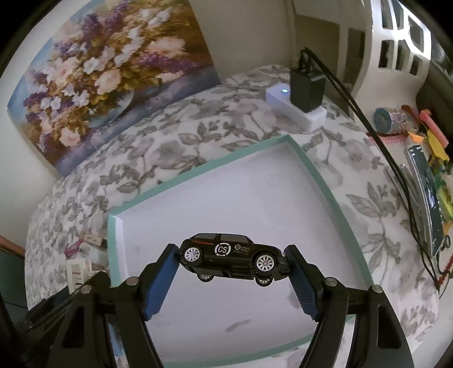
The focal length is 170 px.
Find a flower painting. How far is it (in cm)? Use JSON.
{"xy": [137, 70], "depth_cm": 27.4}
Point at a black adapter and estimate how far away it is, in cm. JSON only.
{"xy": [307, 81], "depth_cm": 17.7}
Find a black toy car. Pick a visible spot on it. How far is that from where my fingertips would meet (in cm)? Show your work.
Where the fingertips would meet: at (231, 247), depth ≈ 12.9 cm
Black toy car: at (208, 254), depth ≈ 10.0 cm
Ahead = object depth - fingertip depth = 10.0 - 12.9 = -2.9 cm
Right of the fingertips ≈ -1.4 cm
Down from the fingertips ≈ -0.3 cm
Total distance = √(ahead² + right² + down²) = √((-2.9)² + (-1.4)² + (-0.3)²) = 3.2 cm
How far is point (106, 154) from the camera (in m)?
0.352
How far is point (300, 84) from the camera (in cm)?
19.3
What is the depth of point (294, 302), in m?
0.156
